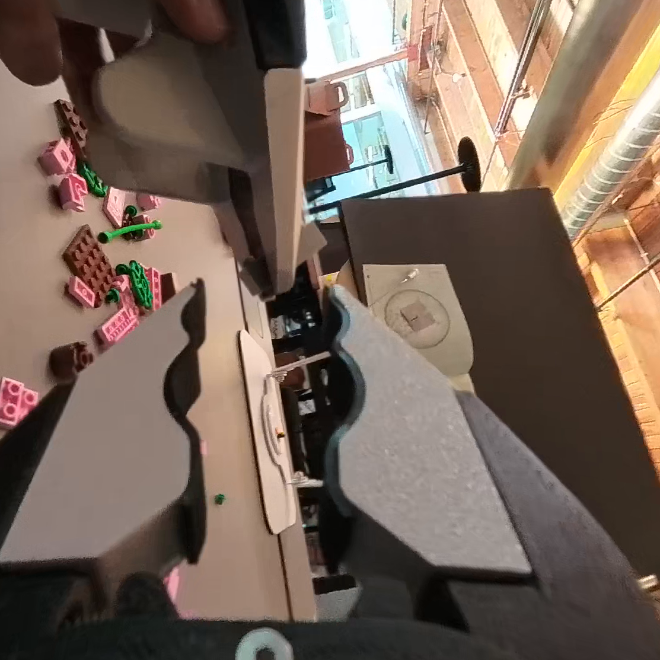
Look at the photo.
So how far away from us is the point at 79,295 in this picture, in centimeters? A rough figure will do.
About 21 centimeters from the camera.

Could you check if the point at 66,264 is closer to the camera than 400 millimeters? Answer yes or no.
Yes.

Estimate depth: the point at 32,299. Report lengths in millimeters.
The camera is 179 millimeters from the point at 32,299.

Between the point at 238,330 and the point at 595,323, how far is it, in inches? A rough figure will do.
They're about 16 inches apart.

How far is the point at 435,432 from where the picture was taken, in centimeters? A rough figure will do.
9 centimeters from the camera.

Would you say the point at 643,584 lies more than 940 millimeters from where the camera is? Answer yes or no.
No.

